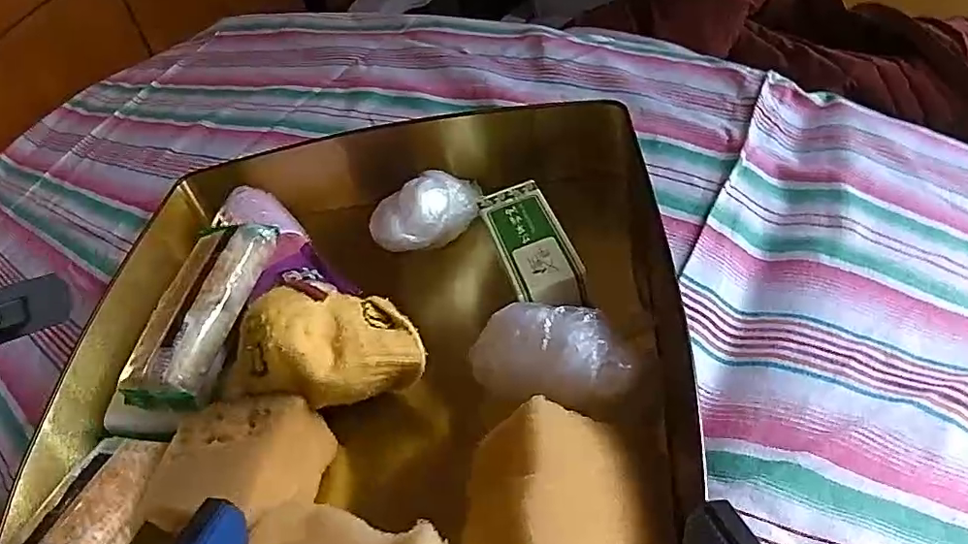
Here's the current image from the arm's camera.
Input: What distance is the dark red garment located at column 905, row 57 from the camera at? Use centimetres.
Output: 37 cm
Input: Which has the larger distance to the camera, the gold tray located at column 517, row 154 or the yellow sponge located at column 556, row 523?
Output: the gold tray
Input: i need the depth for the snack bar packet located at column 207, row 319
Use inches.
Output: 10 in
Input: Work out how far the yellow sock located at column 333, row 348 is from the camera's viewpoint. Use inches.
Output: 9 in
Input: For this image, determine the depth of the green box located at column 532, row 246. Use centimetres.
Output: 26 cm
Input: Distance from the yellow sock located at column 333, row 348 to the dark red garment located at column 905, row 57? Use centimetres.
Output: 52 cm
